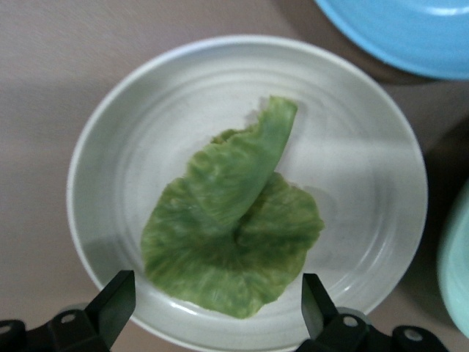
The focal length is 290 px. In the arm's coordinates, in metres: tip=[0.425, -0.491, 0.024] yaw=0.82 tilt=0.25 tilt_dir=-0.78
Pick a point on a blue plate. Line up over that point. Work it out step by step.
Blue plate: at (419, 37)
Spot straight below the gripper: (220, 266)
Offset right in the picture ≈ 0.101 m
Offset up in the picture ≈ 0.131 m
Picture right, in the arm's axes = (cos(yaw), sin(yaw)) = (cos(0.82), sin(0.82)) = (0.682, 0.731)
Picture up, in the arm's axes = (-sin(yaw), cos(yaw)) = (-0.731, 0.682)
Move = offset right × picture right + offset up × picture up = 0.101 × (0.682, 0.731) + 0.131 × (-0.731, 0.682) = (-0.027, 0.163) m
Target = tip + move = (0.425, -0.491) + (-0.027, 0.163) = (0.398, -0.328) m
Length of the move = √((-0.027)² + 0.163²) = 0.165 m
Lined up to begin with (within 0.02 m)? 0.165 ≥ 0.02, so no
